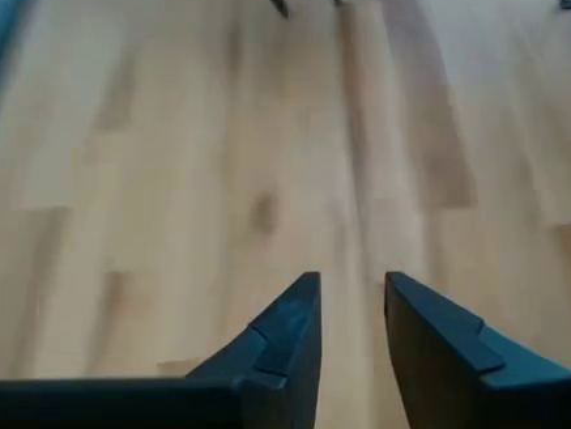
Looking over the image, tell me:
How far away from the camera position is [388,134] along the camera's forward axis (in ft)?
1.081

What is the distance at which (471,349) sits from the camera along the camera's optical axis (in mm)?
64

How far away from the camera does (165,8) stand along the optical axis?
44.2cm

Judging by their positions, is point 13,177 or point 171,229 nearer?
point 171,229

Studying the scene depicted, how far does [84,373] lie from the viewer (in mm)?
284

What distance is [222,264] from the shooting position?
0.302 m

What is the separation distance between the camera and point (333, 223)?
0.302 metres

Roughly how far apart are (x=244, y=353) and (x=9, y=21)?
0.541 m

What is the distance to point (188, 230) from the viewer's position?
1.044 ft

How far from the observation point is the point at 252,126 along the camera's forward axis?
354mm

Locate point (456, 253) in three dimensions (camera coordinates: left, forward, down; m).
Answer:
(-0.115, 0.278, 0.026)

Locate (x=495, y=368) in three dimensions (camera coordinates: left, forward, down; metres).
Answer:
(-0.030, 0.058, 0.022)

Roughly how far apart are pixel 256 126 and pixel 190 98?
0.231 feet

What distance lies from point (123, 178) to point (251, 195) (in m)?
0.108

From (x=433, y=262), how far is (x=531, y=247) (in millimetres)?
66

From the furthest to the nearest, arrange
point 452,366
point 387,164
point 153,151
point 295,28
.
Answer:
point 295,28 > point 153,151 > point 387,164 > point 452,366

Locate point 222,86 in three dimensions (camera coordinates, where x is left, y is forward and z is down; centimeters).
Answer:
(5.4, 37.9, -11.2)

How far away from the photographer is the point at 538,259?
267 millimetres

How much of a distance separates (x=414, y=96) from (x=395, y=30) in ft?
0.258

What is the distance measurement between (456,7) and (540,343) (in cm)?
30.2

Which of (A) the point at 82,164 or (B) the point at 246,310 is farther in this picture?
(A) the point at 82,164

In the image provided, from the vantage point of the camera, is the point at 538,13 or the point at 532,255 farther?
the point at 538,13

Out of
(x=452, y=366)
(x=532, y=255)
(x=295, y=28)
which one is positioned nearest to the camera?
(x=452, y=366)
